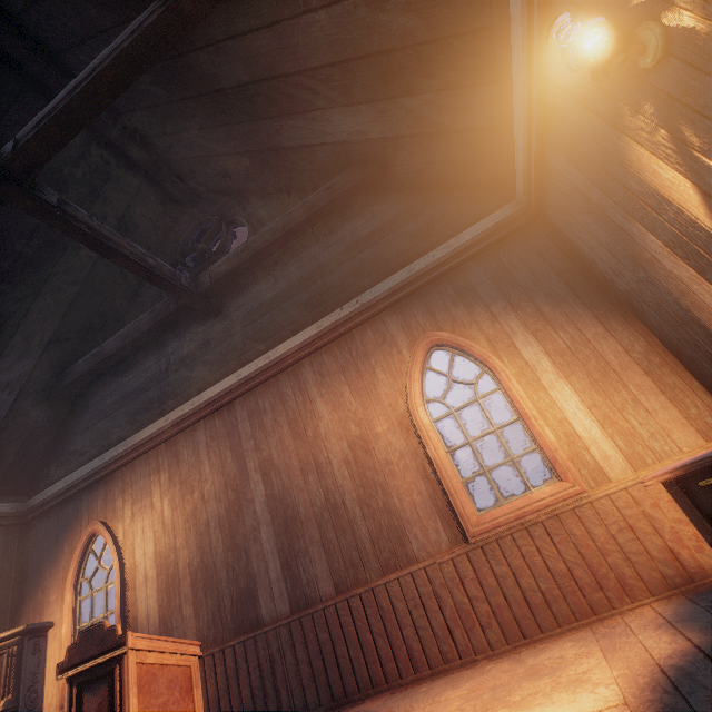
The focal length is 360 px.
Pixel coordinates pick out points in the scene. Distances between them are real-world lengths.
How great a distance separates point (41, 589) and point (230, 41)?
844 centimetres

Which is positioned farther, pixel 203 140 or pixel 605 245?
pixel 203 140

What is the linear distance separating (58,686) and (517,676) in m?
6.31

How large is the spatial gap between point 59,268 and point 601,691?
8722 millimetres

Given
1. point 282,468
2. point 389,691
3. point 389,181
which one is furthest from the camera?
point 389,181

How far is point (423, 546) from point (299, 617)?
162cm

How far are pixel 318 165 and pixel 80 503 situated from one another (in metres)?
6.91

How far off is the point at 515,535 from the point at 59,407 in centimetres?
810

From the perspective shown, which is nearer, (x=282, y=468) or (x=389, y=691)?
(x=389, y=691)

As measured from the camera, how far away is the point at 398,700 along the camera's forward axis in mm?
3053

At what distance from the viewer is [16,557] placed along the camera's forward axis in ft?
20.2

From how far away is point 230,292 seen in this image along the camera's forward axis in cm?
641

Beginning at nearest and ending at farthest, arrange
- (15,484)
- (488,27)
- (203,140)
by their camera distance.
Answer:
1. (488,27)
2. (203,140)
3. (15,484)

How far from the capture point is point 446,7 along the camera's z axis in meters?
3.11

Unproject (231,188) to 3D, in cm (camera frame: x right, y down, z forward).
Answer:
(-251, -339, 721)

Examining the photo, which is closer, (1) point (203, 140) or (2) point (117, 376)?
(1) point (203, 140)

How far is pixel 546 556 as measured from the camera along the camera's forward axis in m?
3.23

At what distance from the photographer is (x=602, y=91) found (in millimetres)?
2488

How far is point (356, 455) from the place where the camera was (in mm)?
4340

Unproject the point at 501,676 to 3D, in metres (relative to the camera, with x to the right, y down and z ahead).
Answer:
(1.10, 2.42, 2.69)

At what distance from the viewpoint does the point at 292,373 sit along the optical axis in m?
5.17

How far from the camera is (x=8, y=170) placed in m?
3.67

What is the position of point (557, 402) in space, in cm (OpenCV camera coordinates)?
(207, 47, 364)
